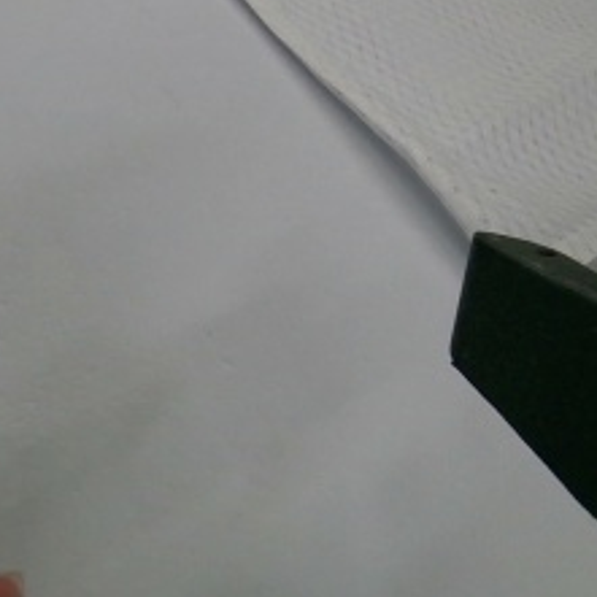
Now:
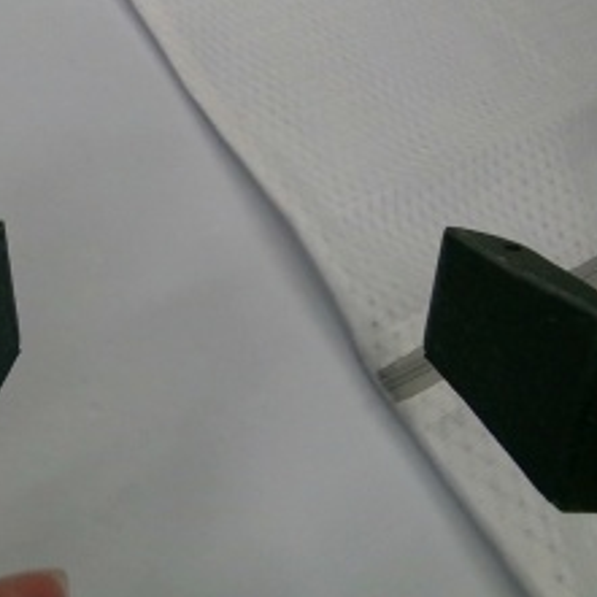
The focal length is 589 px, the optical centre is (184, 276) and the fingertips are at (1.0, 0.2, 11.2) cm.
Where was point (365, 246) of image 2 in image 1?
[485, 176]
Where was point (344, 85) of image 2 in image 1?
[431, 16]
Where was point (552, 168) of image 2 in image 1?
out of view
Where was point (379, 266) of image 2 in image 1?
[507, 195]
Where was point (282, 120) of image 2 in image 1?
[372, 55]
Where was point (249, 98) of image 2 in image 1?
[335, 36]
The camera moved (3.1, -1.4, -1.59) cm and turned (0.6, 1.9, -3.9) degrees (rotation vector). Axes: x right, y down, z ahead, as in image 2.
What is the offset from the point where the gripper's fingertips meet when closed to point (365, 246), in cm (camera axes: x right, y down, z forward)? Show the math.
Same point in image 1: (485, 176)
Lens distortion: small
Corrected for the turn = (485, 176) rotated by (-0.6, -1.9, 3.9) degrees = (466, 204)
Shift in x = 466 - 365 = 101 px
Pixels from centre = 466 - 184 = 282 px
Depth = (focal length × move right - pixels from centre × move ahead) / shift = (589 × 3.1 - 282 × (-1.59)) / 101 = (1825.9 - (-448.38)) / 101 = 2274.28 / 101 = 22.5 cm
Right of the camera = (x - centre x) × depth / focal length = (365 - 184) × 22.5 / 589 = 6.9 cm
Down from the camera = (y - centre y) × depth / focal length = (246 - 276) × 22.5 / 589 = -1.1 cm
From the fingertips = (right, down, depth) - fingertips = (6.9, -1.1, 22.5) - (1.0, 0.2, 11.2) = (5.9, -1.3, 11.3) cm
If I closed now, would that point be between the fingertips? no
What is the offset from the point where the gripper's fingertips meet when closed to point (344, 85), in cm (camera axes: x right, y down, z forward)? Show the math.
Same point in image 1: (431, 16)
Lens distortion: small
Corrected for the turn = (431, 16) rotated by (-0.6, -1.9, 3.9) degrees = (424, 43)
Shift in x = 424 - 344 = 80 px
Pixels from centre = 424 - 184 = 240 px
Depth = (focal length × move right - pixels from centre × move ahead) / shift = (589 × 3.1 - 240 × (-1.59)) / 80 = (1825.9 - (-381.6)) / 80 = 2207.5 / 80 = 27.6 cm
Right of the camera = (x - centre x) × depth / focal length = (344 - 184) × 27.6 / 589 = 7.5 cm
Down from the camera = (y - centre y) × depth / focal length = (85 - 276) × 27.6 / 589 = -9.0 cm
From the fingertips = (right, down, depth) - fingertips = (7.5, -9.0, 27.6) - (1.0, 0.2, 11.2) = (6.5, -9.2, 16.4) cm
If I closed now, would that point be between the fingertips? no
